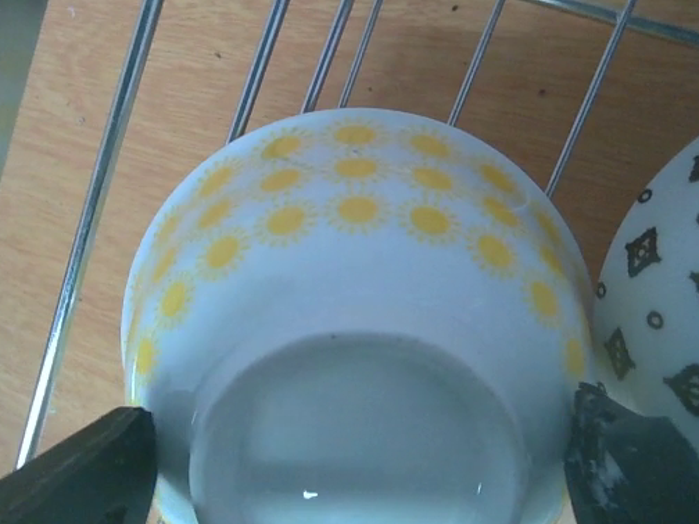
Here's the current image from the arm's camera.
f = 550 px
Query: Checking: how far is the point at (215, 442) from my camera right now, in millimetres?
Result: 83 millimetres
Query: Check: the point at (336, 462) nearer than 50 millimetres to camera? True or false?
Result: false
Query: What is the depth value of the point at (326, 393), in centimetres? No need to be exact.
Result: 8 centimetres
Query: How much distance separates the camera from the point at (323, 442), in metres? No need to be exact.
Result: 0.09 metres
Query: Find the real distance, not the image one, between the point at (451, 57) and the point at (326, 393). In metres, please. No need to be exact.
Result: 0.12 metres
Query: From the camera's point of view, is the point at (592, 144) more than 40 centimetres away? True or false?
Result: false
